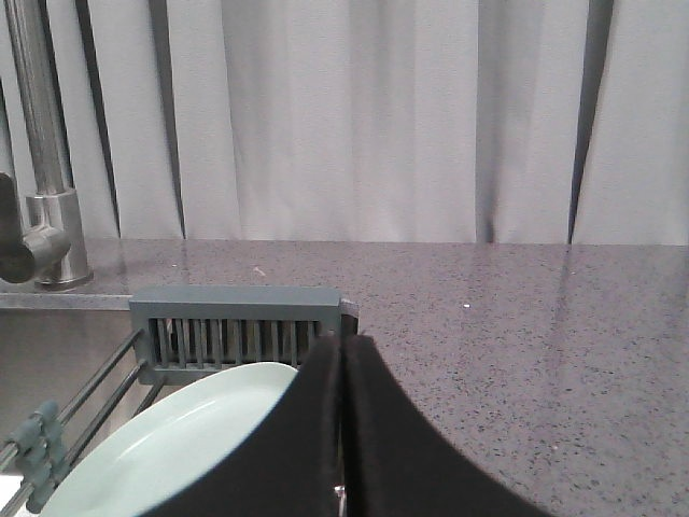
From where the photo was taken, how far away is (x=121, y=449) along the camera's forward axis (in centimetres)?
37.1

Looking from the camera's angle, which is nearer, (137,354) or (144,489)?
(144,489)

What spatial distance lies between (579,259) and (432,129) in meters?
0.199

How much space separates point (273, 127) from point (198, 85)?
0.298 ft

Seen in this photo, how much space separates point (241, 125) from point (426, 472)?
1.862 ft

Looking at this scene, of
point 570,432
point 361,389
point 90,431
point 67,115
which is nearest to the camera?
point 361,389

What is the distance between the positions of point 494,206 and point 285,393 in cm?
52.5

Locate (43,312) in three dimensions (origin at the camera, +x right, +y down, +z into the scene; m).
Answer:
(-0.276, 0.066, 0.493)

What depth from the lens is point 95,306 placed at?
1.600 feet

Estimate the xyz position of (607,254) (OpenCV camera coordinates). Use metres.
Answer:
(0.270, 0.014, 0.552)

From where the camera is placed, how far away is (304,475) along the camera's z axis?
66mm

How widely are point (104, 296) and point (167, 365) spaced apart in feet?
0.285

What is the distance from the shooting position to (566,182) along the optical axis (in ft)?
1.808

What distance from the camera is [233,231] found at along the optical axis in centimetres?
62.3

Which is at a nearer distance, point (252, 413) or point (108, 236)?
point (252, 413)

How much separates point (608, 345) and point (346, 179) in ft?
1.034

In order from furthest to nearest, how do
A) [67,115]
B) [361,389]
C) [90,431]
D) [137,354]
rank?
1. [67,115]
2. [137,354]
3. [90,431]
4. [361,389]

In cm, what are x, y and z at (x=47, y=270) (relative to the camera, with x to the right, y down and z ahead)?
(-26.5, 2.6, 47.9)

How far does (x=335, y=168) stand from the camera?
1.936 feet

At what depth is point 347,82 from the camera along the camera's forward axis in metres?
0.562

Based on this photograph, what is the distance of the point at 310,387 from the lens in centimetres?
9.1

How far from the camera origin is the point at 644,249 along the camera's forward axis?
0.563 m
